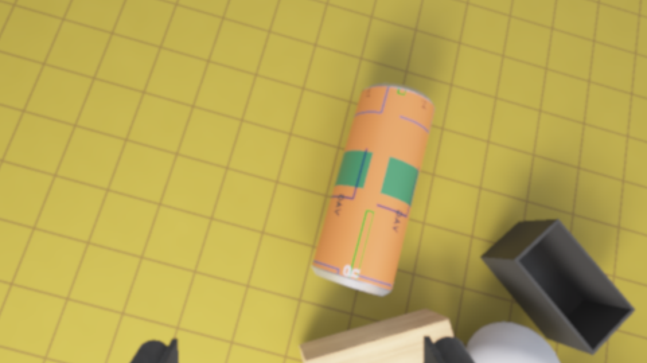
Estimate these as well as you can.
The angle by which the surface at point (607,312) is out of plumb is 1 degree.
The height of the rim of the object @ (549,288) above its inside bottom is 0.041 meters.
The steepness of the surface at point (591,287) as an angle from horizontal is 90 degrees.
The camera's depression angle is 79 degrees.
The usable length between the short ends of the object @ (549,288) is 0.069 meters.
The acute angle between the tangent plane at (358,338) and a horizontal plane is 89 degrees.
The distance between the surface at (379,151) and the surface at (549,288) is 0.172 meters.
